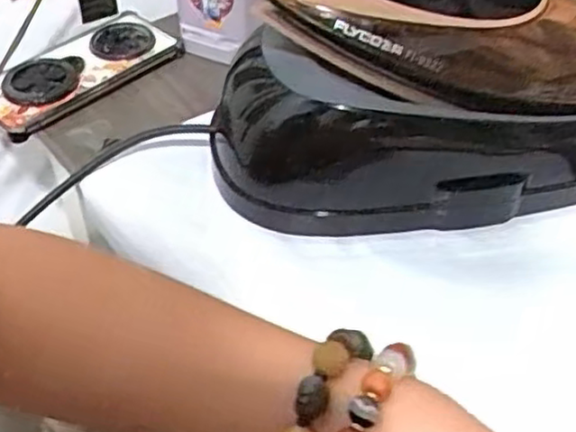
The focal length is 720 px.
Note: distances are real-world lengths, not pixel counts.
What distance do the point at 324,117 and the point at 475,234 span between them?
125 mm

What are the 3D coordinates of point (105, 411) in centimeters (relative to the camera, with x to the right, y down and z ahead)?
(-7.9, 8.4, 30.7)

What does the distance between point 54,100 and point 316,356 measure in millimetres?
349

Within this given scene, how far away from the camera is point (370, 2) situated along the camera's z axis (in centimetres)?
39.5

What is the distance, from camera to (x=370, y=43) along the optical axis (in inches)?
15.83

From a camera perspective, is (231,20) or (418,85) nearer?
(418,85)

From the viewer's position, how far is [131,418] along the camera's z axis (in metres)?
0.305

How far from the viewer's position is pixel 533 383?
1.605 feet

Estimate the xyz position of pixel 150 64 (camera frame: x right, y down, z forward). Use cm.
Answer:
(-11.4, -12.5, 58.4)

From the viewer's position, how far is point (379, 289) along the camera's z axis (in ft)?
1.498

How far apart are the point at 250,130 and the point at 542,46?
188 mm

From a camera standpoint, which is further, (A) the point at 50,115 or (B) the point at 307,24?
(A) the point at 50,115

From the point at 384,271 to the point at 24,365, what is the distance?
0.759ft

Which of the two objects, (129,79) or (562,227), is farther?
(129,79)

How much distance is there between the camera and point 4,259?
30.7 cm

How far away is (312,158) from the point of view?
1.543ft

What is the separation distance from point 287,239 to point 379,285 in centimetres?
6.5

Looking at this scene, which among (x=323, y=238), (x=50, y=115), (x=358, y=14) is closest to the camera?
(x=358, y=14)

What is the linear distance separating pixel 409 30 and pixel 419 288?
0.158 m

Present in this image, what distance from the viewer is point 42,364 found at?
29.6cm

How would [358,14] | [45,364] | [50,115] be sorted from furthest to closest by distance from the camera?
[50,115], [358,14], [45,364]

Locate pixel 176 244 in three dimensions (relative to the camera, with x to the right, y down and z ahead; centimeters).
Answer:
(-7.5, 1.9, 48.2)

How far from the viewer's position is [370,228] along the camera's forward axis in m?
0.456
